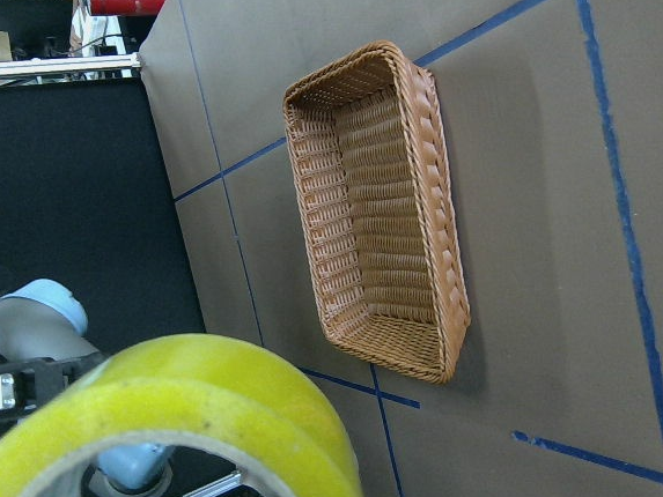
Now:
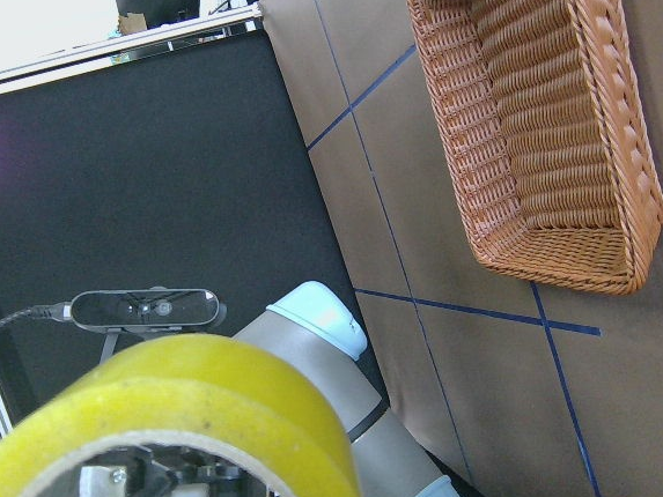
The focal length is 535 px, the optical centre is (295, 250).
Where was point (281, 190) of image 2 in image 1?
[144, 237]
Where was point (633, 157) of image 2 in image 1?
[448, 276]
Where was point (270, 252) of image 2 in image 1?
[126, 299]
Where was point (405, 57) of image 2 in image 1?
[276, 145]
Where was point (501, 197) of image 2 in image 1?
[349, 284]
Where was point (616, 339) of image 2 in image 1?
[431, 413]
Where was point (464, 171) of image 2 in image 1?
[320, 259]
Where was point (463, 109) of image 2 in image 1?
[323, 206]
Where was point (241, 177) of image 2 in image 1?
[102, 221]
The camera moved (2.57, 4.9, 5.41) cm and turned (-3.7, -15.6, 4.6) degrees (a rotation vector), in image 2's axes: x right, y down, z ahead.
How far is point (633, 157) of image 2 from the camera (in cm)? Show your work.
Same point in image 1: (448, 276)
Lens distortion: small
Without the rotation = (448, 276) rotated by (3.7, 15.6, -4.6) degrees = (624, 222)
Parallax in y = 222 − 157 = 65 px
Pixels from centre = 222 − 250 = -28 px
Depth = (focal length × move down − pixels from centre × move ahead) / parallax = (535 × 4.9 − (-28) × 5.41) / 65 = (2621.5 − (-151.48)) / 65 = 2772.98 / 65 = 42.7 cm
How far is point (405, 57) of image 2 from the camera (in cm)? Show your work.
Same point in image 1: (276, 145)
Lens distortion: small
Without the rotation = (276, 145) rotated by (3.7, 15.6, -4.6) degrees = (415, 101)
Parallax in y = 101 − 57 = 44 px
Pixels from centre = 101 − 250 = -149 px
Depth = (focal length × move down − pixels from centre × move ahead) / parallax = (535 × 4.9 − (-149) × 5.41) / 44 = (2621.5 − (-806.09)) / 44 = 3427.59 / 44 = 77.9 cm
